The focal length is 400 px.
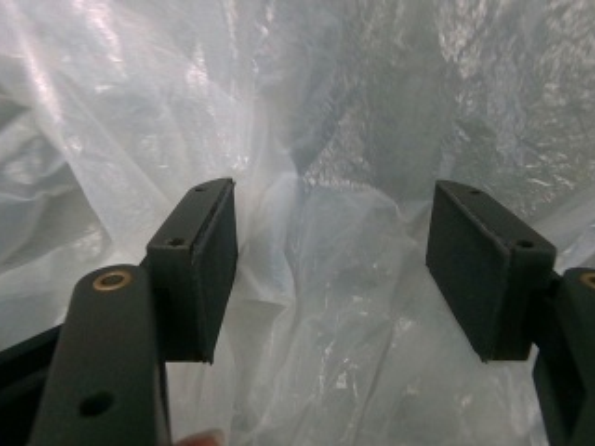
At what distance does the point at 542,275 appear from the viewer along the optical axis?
0.246 feet

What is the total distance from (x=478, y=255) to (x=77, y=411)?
76 mm

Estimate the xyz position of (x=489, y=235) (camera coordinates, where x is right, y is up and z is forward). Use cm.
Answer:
(3.9, -0.2, 8.1)

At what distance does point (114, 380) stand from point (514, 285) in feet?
0.229

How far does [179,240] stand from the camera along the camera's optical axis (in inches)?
3.15

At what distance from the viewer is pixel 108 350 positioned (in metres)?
0.059

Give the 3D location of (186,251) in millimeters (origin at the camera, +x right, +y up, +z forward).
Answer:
(-21, -5, 76)

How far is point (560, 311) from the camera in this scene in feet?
0.224

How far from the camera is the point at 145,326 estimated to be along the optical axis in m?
0.063

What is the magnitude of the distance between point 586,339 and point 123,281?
0.253ft

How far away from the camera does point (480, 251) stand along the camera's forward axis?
8.4 cm

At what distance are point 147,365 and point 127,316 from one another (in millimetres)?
12

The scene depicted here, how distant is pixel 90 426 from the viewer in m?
0.047

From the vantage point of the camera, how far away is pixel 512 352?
8.0 centimetres

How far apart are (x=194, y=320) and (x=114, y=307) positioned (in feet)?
0.057

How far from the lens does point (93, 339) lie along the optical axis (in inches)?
2.38

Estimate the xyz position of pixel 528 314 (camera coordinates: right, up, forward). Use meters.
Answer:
(0.046, -0.018, 0.078)
